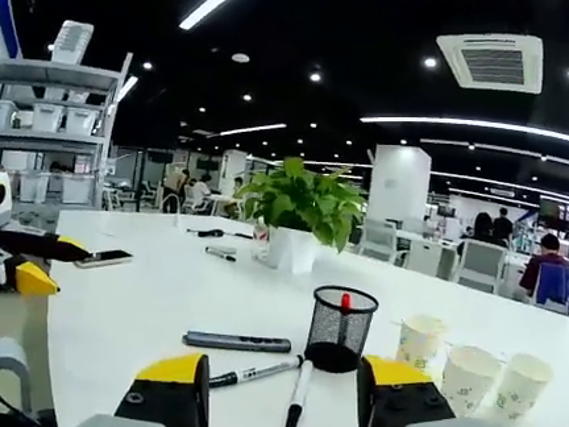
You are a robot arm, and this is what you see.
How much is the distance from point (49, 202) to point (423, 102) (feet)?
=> 15.4
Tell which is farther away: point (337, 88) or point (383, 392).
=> point (337, 88)
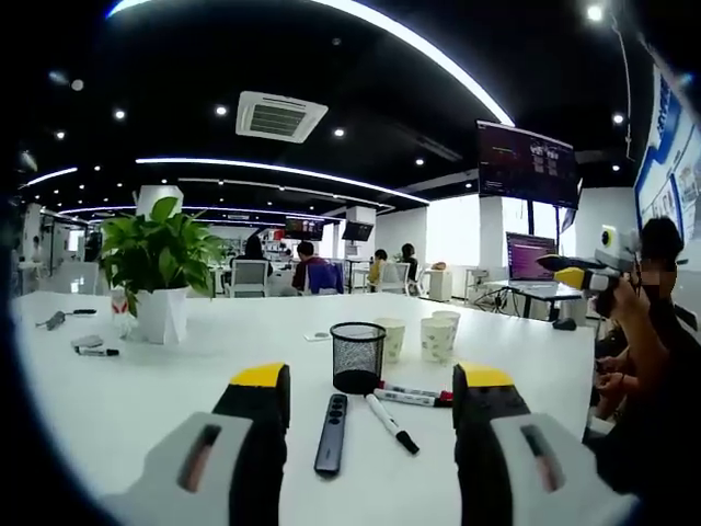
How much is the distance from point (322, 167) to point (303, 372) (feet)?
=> 15.3
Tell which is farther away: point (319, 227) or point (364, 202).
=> point (364, 202)
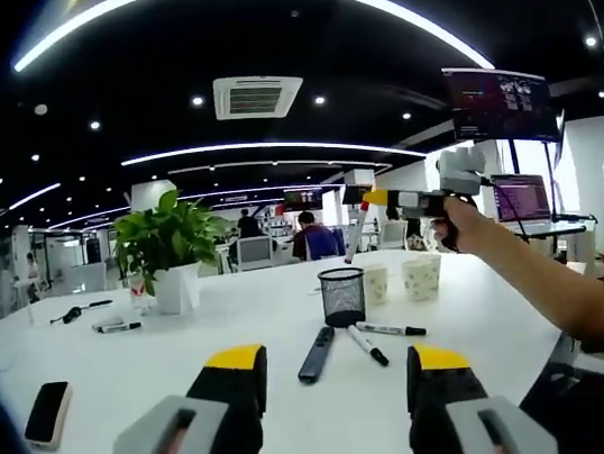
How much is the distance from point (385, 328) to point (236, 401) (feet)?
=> 1.2
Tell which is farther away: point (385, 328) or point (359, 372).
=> point (385, 328)
